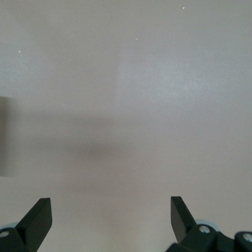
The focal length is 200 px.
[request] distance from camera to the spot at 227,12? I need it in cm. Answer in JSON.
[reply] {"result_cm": 54.4}
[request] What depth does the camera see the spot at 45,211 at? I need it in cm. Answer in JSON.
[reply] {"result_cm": 13.9}
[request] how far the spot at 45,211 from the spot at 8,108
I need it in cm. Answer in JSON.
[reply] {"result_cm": 57.1}
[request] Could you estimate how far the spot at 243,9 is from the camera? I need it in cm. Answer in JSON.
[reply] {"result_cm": 54.1}
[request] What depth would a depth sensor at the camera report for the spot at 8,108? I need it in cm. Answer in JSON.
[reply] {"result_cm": 61.1}
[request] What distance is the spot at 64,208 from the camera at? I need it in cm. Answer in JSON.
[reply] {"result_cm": 65.1}
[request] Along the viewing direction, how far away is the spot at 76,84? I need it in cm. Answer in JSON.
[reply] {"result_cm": 59.1}
